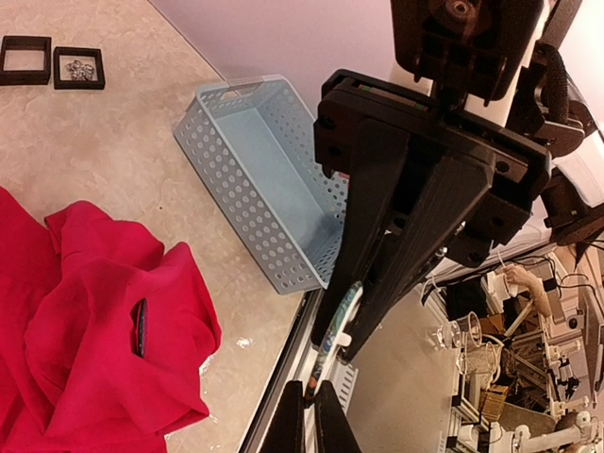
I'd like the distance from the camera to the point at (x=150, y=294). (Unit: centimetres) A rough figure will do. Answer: 23 centimetres
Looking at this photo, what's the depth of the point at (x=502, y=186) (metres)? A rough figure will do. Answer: 0.12 metres
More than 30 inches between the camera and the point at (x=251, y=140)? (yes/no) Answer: no
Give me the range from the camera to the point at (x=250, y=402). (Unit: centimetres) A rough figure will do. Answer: 35 centimetres
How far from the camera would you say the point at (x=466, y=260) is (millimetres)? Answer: 144 millimetres
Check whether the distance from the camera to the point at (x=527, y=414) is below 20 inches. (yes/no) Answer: no
